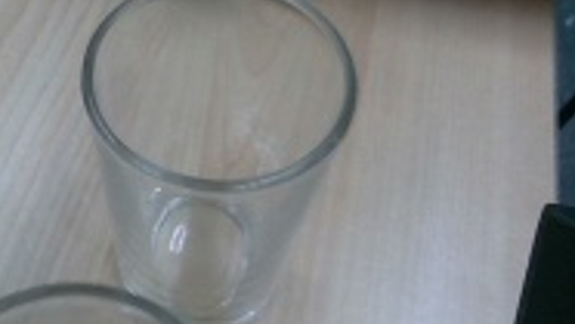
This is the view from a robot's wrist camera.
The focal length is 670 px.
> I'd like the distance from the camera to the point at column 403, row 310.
249 mm.
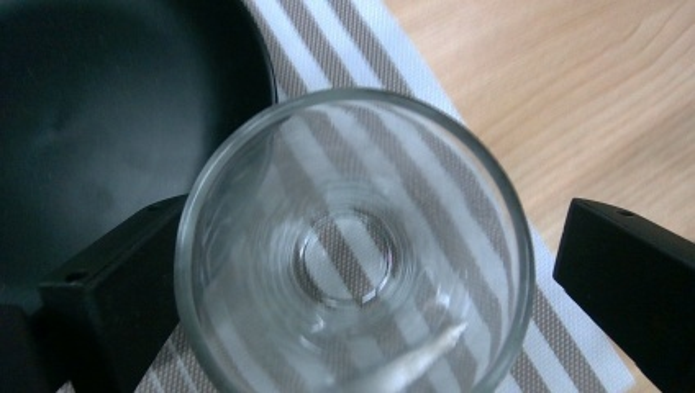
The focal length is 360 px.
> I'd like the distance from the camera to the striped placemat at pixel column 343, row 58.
184 mm.
